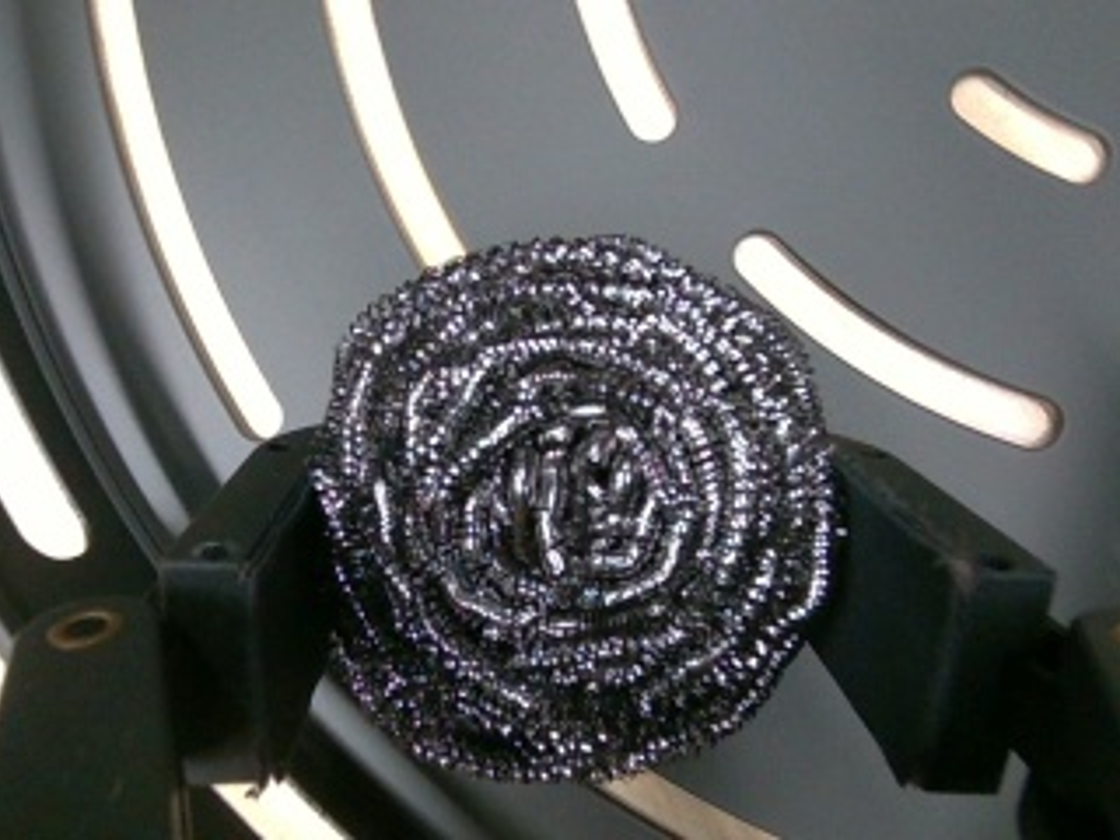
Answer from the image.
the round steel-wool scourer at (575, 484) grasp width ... 52 mm
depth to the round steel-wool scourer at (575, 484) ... 76 mm
